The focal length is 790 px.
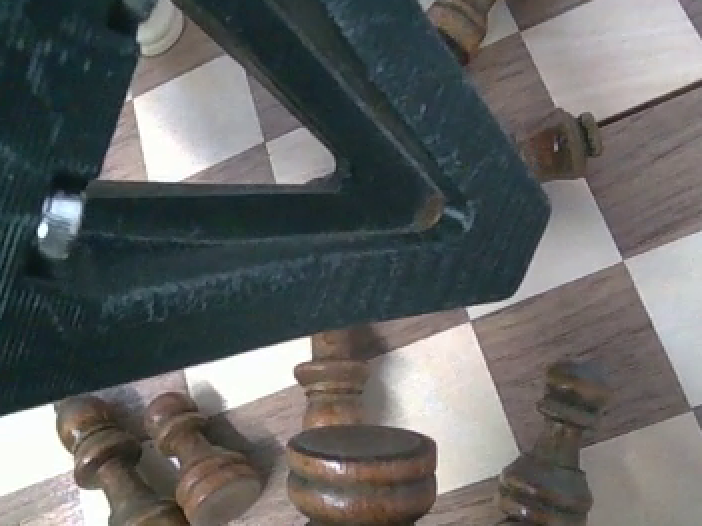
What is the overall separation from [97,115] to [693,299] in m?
0.114

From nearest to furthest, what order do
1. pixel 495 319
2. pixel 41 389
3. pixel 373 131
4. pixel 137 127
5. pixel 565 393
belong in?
pixel 41 389 → pixel 373 131 → pixel 565 393 → pixel 495 319 → pixel 137 127

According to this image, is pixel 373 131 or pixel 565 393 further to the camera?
pixel 565 393

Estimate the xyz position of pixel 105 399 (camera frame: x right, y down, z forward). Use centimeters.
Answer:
(-5.5, 3.0, 17.1)

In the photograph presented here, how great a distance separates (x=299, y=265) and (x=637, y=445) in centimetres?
8.3

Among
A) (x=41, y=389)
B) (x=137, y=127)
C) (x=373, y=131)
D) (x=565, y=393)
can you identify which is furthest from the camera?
(x=137, y=127)

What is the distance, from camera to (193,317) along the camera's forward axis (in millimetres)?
78

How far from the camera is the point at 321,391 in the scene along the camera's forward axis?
0.144 m

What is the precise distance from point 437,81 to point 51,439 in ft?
0.423

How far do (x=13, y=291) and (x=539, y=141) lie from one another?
106mm

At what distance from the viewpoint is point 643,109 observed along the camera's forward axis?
0.522 ft

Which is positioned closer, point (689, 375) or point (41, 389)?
point (41, 389)

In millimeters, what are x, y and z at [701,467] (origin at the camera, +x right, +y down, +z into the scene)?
(60, 35, 132)

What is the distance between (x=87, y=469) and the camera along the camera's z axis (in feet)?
0.503

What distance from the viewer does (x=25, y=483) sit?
0.561ft

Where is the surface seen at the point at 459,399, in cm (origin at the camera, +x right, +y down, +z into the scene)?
(2.1, 2.6, 14.9)

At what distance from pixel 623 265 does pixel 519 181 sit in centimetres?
5.7

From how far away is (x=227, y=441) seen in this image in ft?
0.524

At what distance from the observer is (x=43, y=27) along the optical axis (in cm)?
6.2

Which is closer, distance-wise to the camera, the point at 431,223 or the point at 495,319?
the point at 431,223

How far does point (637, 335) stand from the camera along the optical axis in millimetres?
143

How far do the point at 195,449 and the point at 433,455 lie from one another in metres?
0.076

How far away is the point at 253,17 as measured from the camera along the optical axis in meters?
0.081
